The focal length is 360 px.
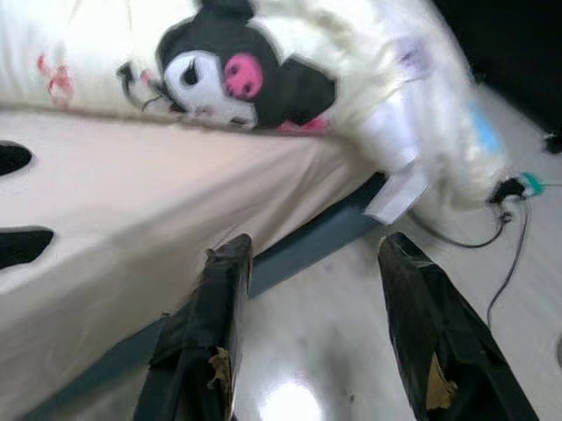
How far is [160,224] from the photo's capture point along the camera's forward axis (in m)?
0.394

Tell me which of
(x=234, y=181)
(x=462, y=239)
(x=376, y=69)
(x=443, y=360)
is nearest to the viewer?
(x=443, y=360)

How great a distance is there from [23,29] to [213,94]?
0.244m

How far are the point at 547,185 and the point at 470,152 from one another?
650mm

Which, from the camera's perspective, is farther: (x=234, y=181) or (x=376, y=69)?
(x=234, y=181)

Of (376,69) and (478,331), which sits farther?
(376,69)

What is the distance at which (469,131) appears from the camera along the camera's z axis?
1.194 ft

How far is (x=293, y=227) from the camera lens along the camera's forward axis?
1.635 feet

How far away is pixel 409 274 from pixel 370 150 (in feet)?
1.140

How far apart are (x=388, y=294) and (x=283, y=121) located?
0.320 meters

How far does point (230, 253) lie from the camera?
8.9 cm

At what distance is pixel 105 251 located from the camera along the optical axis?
14.43 inches

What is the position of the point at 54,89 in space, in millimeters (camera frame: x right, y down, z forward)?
(-284, -149, 444)

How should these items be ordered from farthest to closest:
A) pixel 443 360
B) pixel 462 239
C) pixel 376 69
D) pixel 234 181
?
pixel 462 239 → pixel 234 181 → pixel 376 69 → pixel 443 360

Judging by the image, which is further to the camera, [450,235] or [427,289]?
[450,235]

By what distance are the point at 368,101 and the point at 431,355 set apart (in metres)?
0.327

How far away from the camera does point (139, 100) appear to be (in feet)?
1.379

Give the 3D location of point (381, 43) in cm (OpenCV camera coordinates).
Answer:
(9.5, -15.4, 33.2)

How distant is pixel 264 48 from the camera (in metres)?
0.362

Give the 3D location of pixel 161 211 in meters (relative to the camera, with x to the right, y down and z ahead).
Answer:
(-0.132, 0.005, 0.394)

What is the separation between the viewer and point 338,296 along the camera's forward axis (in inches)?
31.29

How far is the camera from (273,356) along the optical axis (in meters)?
0.742

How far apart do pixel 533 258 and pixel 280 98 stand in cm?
73.1
